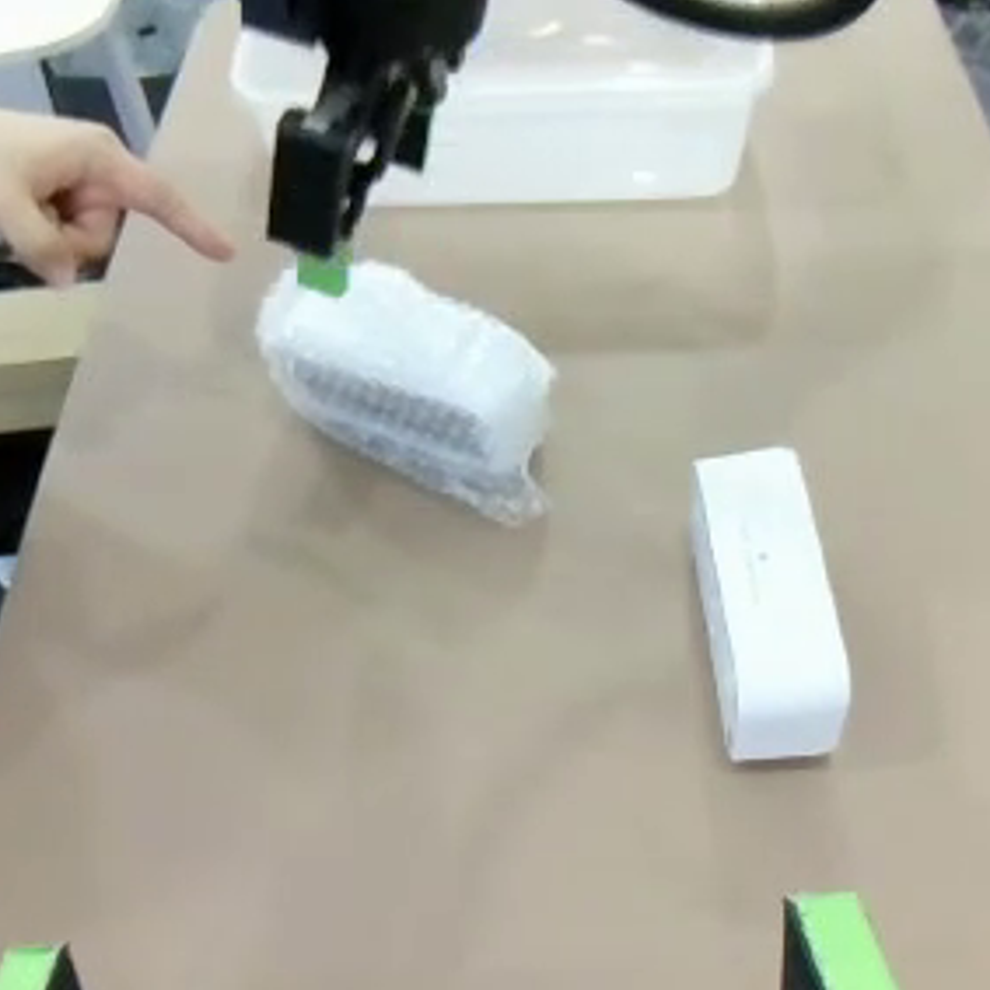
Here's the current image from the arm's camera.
**Please determine how far apart the white block near (764, 578) and the container near (585, 103) are. Measure in millimetres. Use a full sentence.**
The 3D distance between the white block near (764, 578) and the container near (585, 103) comes to 328 mm.

**20 mm of clearance, enough for the white block near (764, 578)?**
No

**Length of the white block near (764, 578) (longest side), in millimetres? Use a full sentence.**
At full length, the white block near (764, 578) measures close to 137 mm.

**What's nearer the camera in this picture, the white block near (764, 578) or the container near (585, 103)? Use a full sentence.**
For the white block near (764, 578) versus the container near (585, 103), closer to the camera is the white block.

